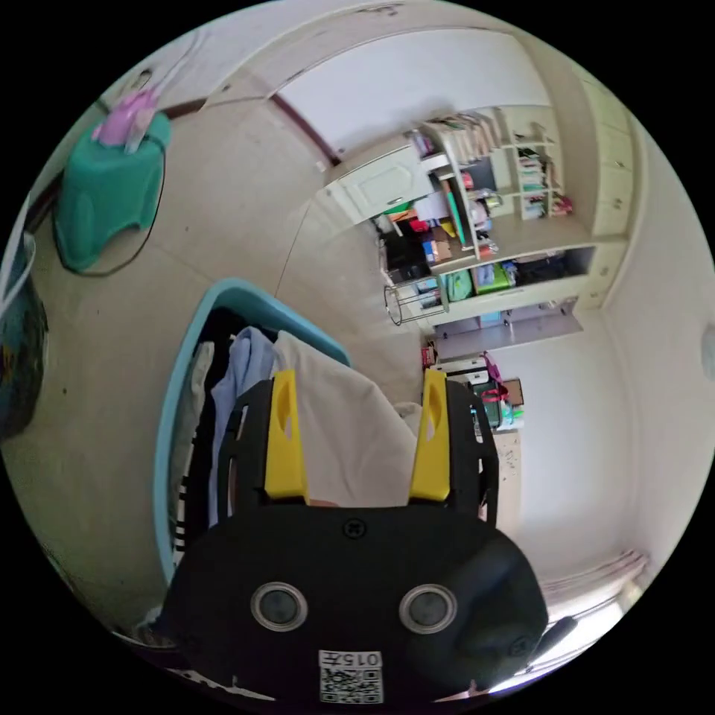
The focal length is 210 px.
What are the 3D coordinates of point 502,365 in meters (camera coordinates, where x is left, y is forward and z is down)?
(-1.959, 2.470, -0.008)

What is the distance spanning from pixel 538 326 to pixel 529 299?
0.599 metres

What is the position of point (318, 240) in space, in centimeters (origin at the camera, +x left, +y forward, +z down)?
(22.5, 104.1, -69.8)

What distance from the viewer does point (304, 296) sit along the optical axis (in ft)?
2.915

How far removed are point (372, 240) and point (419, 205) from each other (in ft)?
1.833

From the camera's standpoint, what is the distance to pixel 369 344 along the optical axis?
1.392 metres

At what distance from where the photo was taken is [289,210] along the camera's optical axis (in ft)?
2.763

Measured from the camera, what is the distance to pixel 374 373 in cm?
138.1

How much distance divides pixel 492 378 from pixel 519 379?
0.499 m

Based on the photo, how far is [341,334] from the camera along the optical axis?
110.8 centimetres

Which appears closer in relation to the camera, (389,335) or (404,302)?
(389,335)

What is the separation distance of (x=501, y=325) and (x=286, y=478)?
337.6 centimetres

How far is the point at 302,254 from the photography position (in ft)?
2.973

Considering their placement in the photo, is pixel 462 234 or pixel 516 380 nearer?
pixel 462 234

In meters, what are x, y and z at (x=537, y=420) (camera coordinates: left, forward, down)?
(-2.317, 2.075, 0.706)

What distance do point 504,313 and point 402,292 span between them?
5.216 feet

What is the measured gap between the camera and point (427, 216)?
5.248ft

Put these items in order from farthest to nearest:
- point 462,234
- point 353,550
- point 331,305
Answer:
1. point 462,234
2. point 331,305
3. point 353,550

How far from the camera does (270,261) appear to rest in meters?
0.729

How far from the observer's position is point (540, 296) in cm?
191.2

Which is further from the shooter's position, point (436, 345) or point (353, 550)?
point (436, 345)

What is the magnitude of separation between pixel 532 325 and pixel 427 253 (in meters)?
1.995

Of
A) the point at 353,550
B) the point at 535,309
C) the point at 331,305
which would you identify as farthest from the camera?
the point at 535,309
